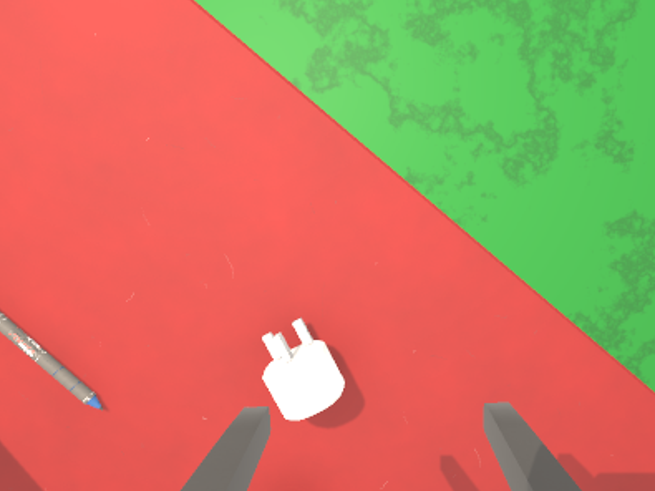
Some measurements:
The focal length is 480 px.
The pen at <29, 347> and the charger at <302, 375> sit about 0.19 m from each other.
The depth of the point at <30, 412> is 0.35 m.
From the viewpoint of this photo, the charger at <302, 375> is 0.29 m away.
The estimated distance from the point at <30, 412> to the point at <344, 194> is 0.27 m.
As the crow flies, the point at <279, 402> to the point at <184, 95> is 0.20 m.
The estimated distance from the point at <611, 369> to the point at <649, 322> is 0.77 m.
